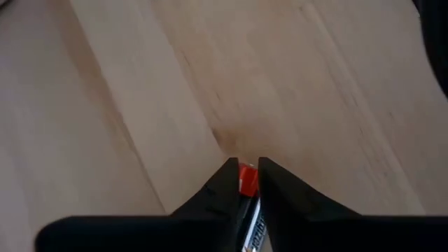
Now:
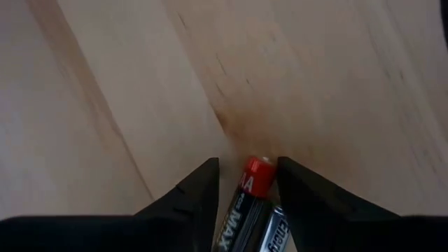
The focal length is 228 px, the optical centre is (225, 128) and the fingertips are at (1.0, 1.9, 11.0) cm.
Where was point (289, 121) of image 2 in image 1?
[271, 136]
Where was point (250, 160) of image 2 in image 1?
[240, 166]
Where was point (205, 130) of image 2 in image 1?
[204, 144]
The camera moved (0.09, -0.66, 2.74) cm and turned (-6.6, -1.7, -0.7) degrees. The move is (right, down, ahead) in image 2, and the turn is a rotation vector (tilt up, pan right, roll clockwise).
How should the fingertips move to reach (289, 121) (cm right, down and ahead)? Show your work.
In image 1: (271, 136)
Lens distortion: small
With the camera's turn undone = (271, 136) rotated by (6.6, 1.7, 0.7) degrees = (278, 110)
Disparity in x = 278 − 289 = -11 px
Pixels from centre = 278 − 225 = 53 px
Depth = (focal length × move right − pixels from centre × move ahead) ÷ disparity = (228 × 0.09 − 53 × 2.74) ÷ (-11) = (20.52 − 145.22) ÷ (-11) = -124.7 ÷ (-11) = 11.3 cm
Right of the camera = (x − centre x) × depth ÷ focal length = (289 − 225) × 11.3 ÷ 228 = 3.2 cm
Down from the camera = (y − centre y) × depth ÷ focal length = (121 − 128) × 11.3 ÷ 228 = -0.3 cm
Offset = (right, down, depth) − fingertips = (3.2, -0.3, 11.3) − (1.0, 1.9, 11.0) = (2.2, -2.2, 0.3) cm
Would the fingertips close on that exact spot? no
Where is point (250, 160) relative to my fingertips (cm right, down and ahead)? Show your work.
In image 1: (240, 166)
Lens distortion: small
With the camera's turn undone = (240, 166) rotated by (6.6, 1.7, 0.7) degrees = (246, 140)
Disparity in y = 140 − 160 = -20 px
Pixels from centre = 140 − 128 = 12 px
Depth = (focal length × move down − pixels from centre × move ahead) ÷ disparity = (228 × (-0.66) − 12 × 2.74) ÷ (-20) = (-150.48 − 32.88) ÷ (-20) = -183.36 ÷ (-20) = 9.2 cm
Right of the camera = (x − centre x) × depth ÷ focal length = (250 − 225) × 9.2 ÷ 228 = 1.0 cm
Down from the camera = (y − centre y) × depth ÷ focal length = (160 − 128) × 9.2 ÷ 228 = 1.3 cm
Offset = (right, down, depth) − fingertips = (1.0, 1.3, 9.2) − (1.0, 1.9, 11.0) = (0.0, -0.6, -1.8) cm
Would the fingertips close on that exact spot? maybe
